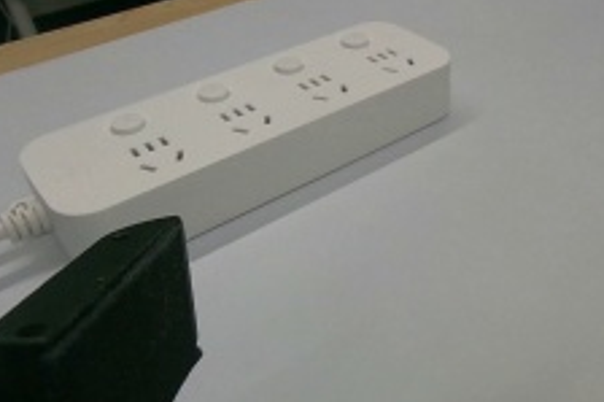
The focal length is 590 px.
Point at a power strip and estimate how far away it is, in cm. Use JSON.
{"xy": [206, 149], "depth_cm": 24.5}
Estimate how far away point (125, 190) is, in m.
0.23
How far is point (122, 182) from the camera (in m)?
0.23
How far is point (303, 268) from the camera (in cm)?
23.9
